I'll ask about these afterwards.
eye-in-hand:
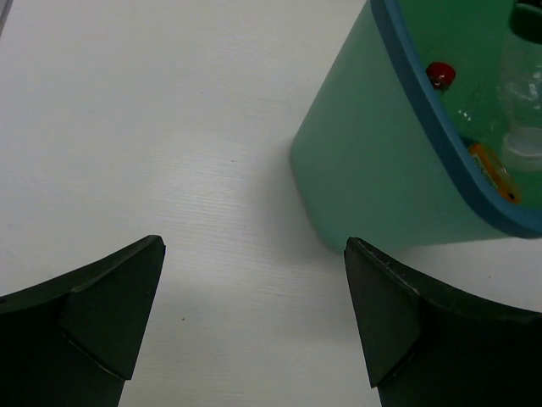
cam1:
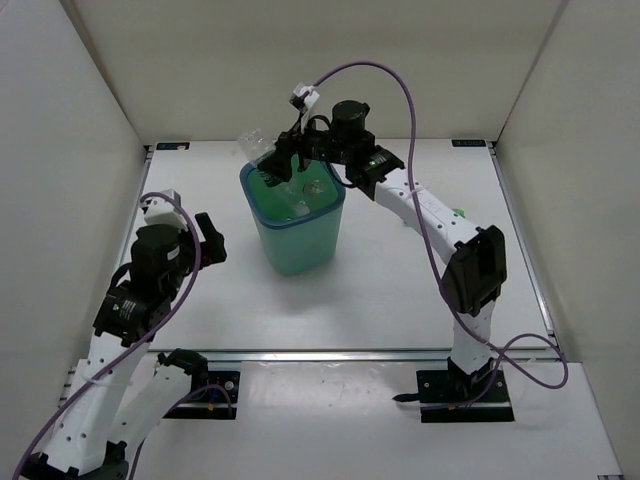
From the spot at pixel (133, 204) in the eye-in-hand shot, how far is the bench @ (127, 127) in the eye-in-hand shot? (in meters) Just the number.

0.099

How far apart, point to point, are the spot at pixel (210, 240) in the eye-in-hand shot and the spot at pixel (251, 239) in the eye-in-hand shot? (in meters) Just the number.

0.050

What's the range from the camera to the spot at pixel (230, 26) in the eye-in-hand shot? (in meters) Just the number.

0.476

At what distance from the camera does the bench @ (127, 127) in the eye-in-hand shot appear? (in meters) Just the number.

0.412

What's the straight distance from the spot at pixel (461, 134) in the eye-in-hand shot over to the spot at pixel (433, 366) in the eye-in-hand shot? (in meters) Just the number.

0.378

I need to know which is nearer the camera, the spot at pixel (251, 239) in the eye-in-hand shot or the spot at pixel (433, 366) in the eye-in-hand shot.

spot at pixel (433, 366) in the eye-in-hand shot

